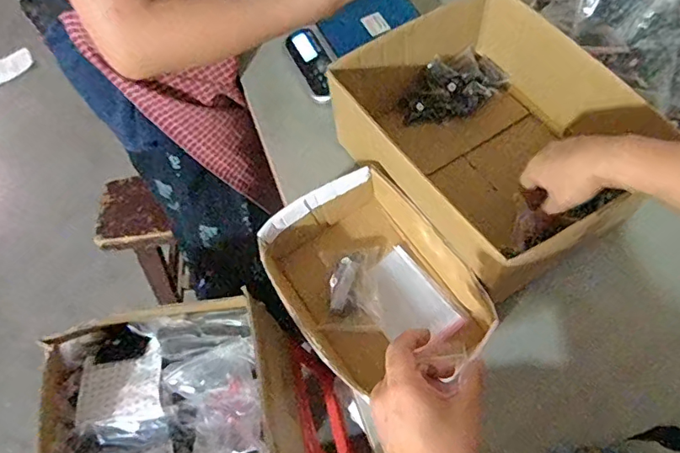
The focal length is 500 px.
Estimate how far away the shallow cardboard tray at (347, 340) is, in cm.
57.3
